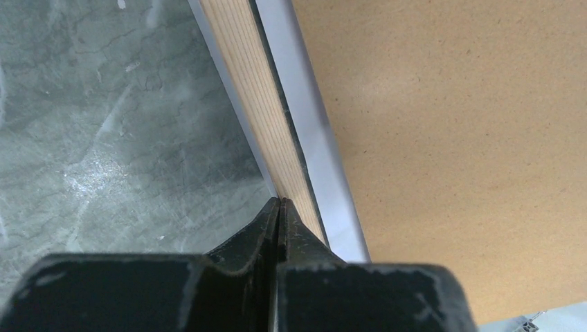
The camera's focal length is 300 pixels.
> How far from the camera would you say the surface at 534,301 is?
A. 10 in
B. 16 in
C. 24 in
D. 7 in
A.
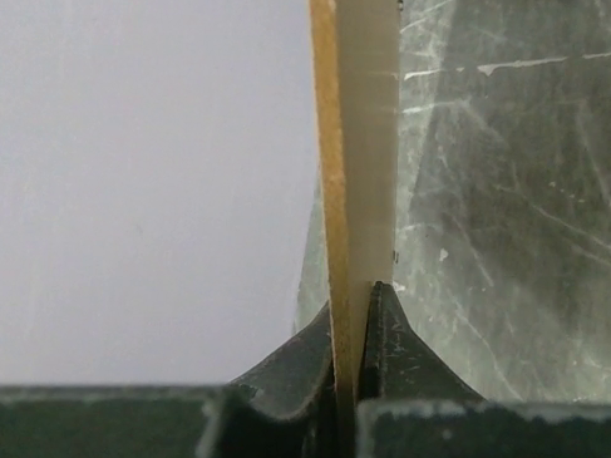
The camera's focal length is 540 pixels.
> How far from the camera would you say the surface at 6,128 is?
A. 23 in
B. 4 in
C. 7 in
D. 13 in
A.
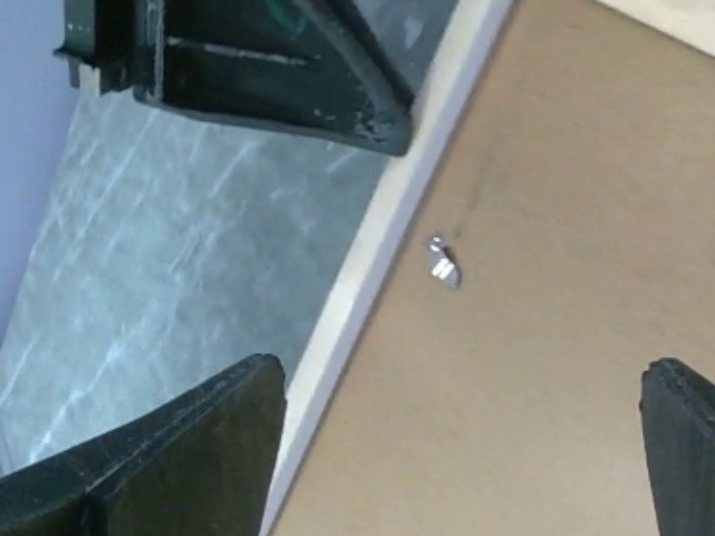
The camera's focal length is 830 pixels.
> How far from the camera would you say the surface at 314,481 is?
A. 24 in
B. 6 in
C. 12 in
C.
